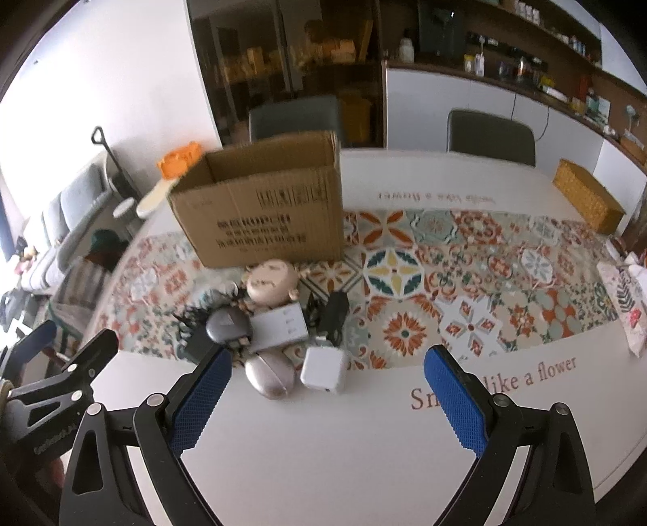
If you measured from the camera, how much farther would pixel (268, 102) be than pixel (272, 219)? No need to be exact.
714 mm
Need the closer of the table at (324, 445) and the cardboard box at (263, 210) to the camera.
the table
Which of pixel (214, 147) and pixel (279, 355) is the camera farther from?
pixel (214, 147)
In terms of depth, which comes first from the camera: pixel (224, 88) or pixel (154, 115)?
pixel (224, 88)
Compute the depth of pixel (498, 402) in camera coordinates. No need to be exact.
64 mm
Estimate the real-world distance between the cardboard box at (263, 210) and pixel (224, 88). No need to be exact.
1171 mm
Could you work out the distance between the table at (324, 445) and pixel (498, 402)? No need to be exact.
210 mm
